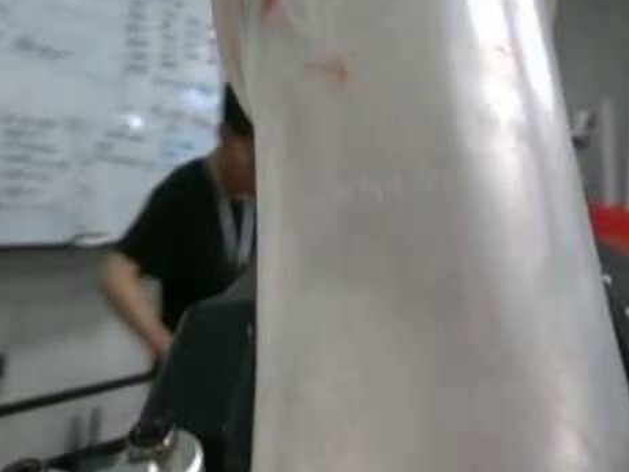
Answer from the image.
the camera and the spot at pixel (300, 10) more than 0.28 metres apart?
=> No
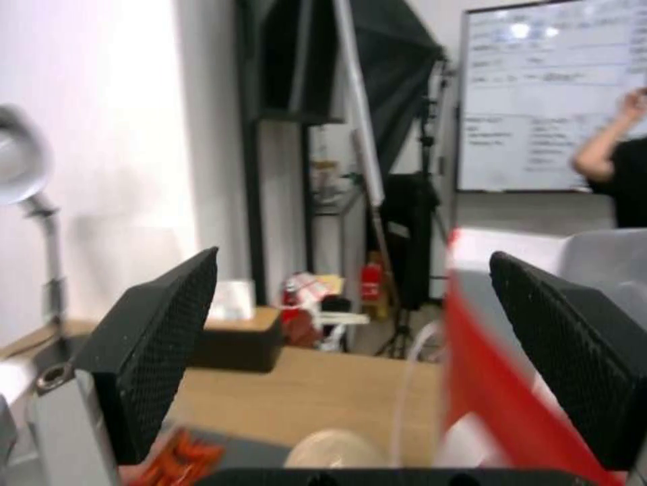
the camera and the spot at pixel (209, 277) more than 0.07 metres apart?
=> Yes
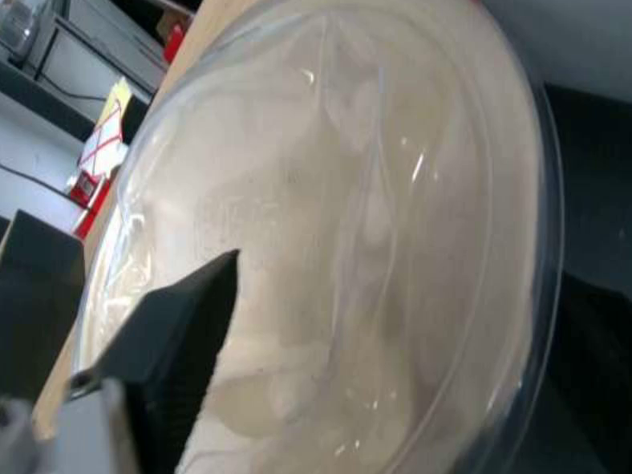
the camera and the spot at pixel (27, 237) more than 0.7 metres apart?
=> No
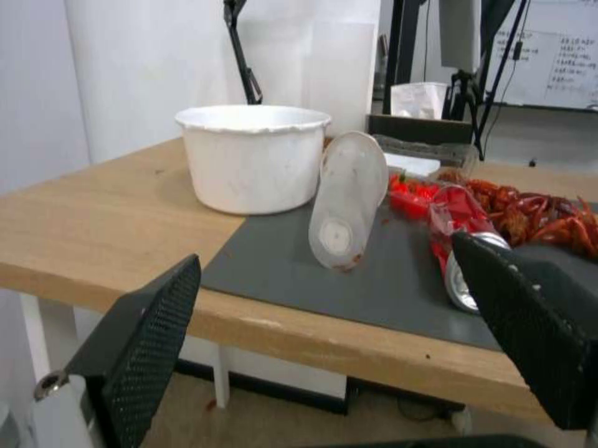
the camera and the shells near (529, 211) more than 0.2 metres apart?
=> Yes
